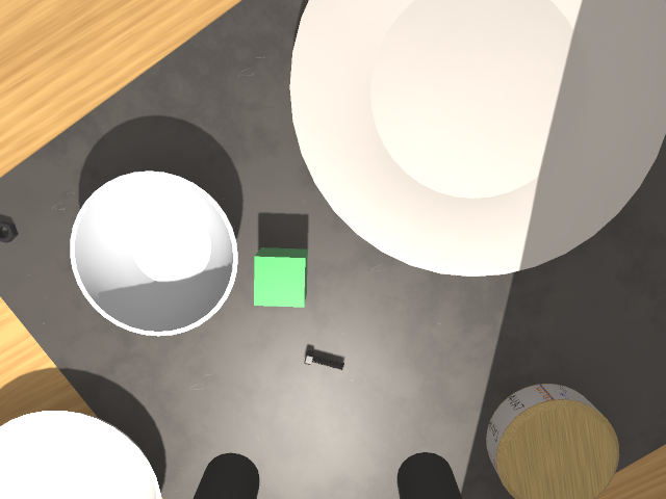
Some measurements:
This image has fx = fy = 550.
(1) left or right to line up w/ the can?
Solution: right
(2) In the direction the fingers point, how far is the nut ahead of the jaws in millimeters? No need to be exact.
Solution: about 257 millimetres
(3) How far is the bowl at (x=72, y=460) laterally from where the fingertips are in millimeters? No need to be exact.
Solution: left 198 millimetres
(4) Horizontal alignment with the plate at (x=479, y=122) requires moving which way, left or right?
Solution: right
(5) you're the gripper. is the bolt less than 100 millimetres from your fingertips? True or false?
Solution: false
(6) What's the planar correction from the current tool axis to the nut in millimeters? No need to be exact.
Solution: left 224 millimetres, up 21 millimetres
